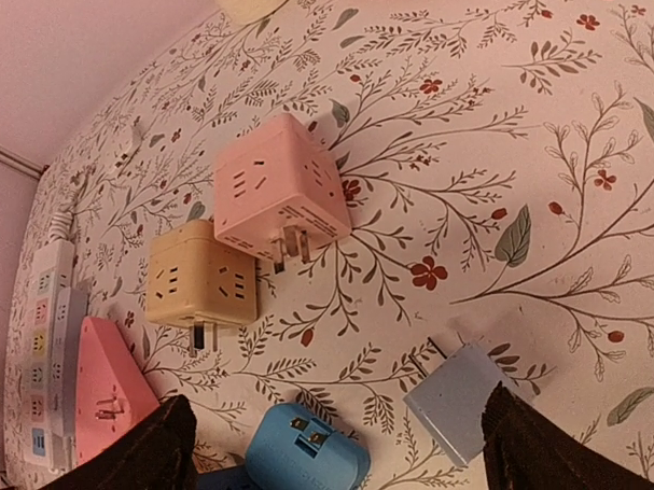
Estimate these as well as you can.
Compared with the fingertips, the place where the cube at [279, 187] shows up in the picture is higher.
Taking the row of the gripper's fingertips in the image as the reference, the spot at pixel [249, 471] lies below it.
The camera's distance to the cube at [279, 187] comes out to 7.0 inches.
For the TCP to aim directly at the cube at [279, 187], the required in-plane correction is 1.1 inches left and 1.2 inches up.
